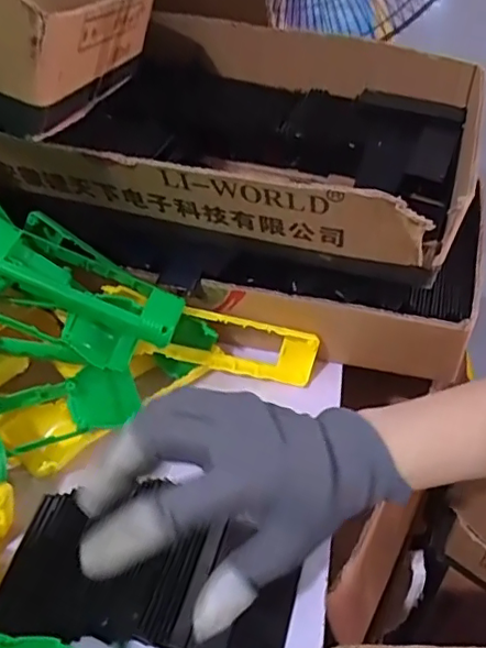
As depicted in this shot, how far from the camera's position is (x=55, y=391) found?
42.5cm

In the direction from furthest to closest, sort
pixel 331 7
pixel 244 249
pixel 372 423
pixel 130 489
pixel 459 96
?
pixel 331 7 → pixel 459 96 → pixel 244 249 → pixel 372 423 → pixel 130 489

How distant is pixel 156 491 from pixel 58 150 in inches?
10.39

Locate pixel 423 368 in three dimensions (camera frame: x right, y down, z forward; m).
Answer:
(0.139, 0.034, 0.460)

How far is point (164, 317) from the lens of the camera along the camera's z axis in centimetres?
42.2

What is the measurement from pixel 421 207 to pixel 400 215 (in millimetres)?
155

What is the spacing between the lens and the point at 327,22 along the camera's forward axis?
0.681 m

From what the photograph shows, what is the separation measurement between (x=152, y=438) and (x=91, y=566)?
0.058m

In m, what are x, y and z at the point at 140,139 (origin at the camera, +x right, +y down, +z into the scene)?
(-0.085, -0.154, 0.535)

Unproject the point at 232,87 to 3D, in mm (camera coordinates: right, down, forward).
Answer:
(-9, -213, 578)

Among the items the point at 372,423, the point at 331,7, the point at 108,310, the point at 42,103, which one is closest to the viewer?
the point at 372,423

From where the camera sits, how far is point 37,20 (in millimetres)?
338

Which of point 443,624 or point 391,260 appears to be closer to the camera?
point 391,260

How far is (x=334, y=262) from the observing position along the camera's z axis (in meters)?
0.438

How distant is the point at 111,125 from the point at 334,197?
23.7cm

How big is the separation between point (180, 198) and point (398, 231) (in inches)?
5.88

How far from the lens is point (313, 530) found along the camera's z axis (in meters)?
0.296

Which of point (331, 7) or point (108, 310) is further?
point (331, 7)

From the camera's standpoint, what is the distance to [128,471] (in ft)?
0.883

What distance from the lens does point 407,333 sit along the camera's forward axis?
440 mm

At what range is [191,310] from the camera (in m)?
0.447

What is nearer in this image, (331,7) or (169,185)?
(169,185)

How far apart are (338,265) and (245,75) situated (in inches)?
9.30
